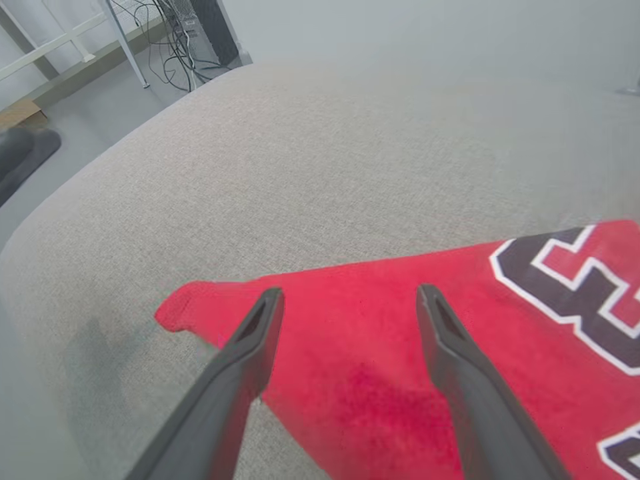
The distance from the camera to the red cloth at [391, 329] is 148 mm.
In camera coordinates, point [327, 287] has a depth of 177 mm.
The image puts point [173, 435] at a depth of 59 mm.
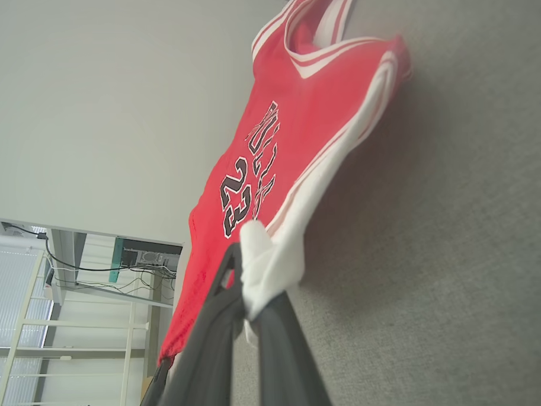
The distance from the camera to point [30, 166] is 716 mm.
In camera coordinates, point [108, 311] has a depth of 2008 mm.
The image puts point [459, 205] at a depth of 133 mm.
